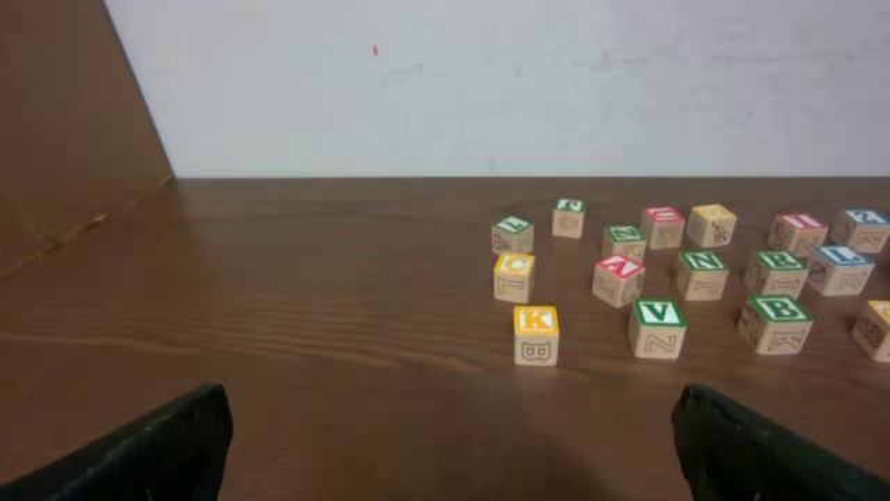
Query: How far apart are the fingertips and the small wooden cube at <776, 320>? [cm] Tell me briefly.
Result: My estimate: 30.4 centimetres.
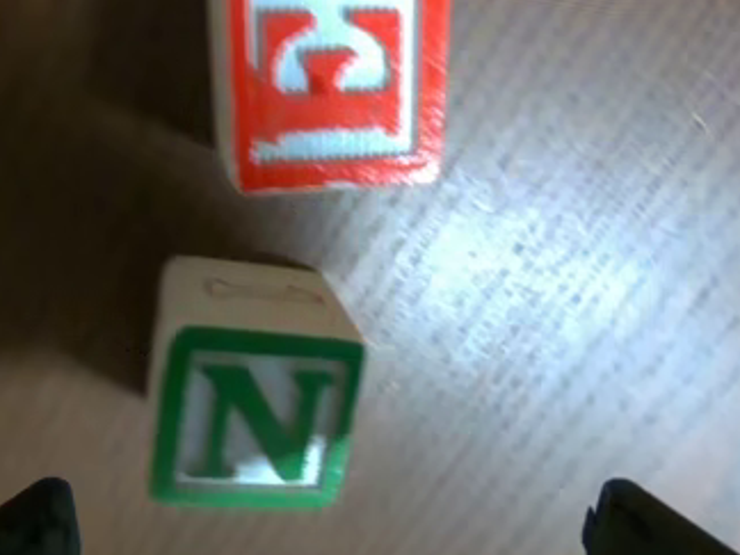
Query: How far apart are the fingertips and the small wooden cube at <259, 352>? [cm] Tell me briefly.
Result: My estimate: 2.5 centimetres.
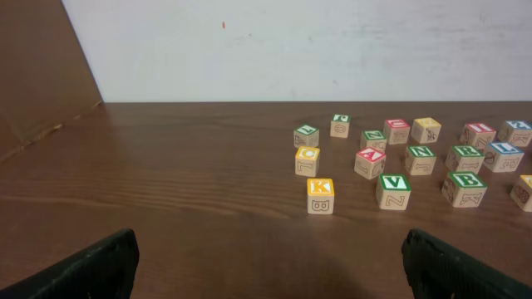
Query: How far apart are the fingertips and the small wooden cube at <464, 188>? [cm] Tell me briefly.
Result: My estimate: 30.1 centimetres.
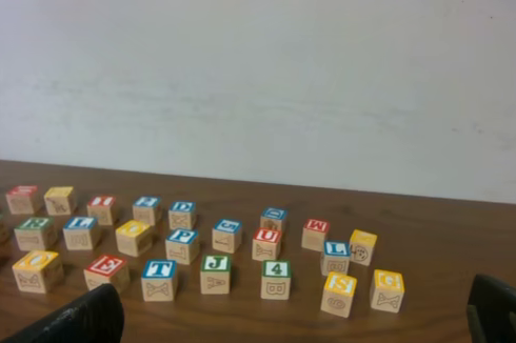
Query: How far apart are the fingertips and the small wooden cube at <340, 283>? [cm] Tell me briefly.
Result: My estimate: 27.2 centimetres.
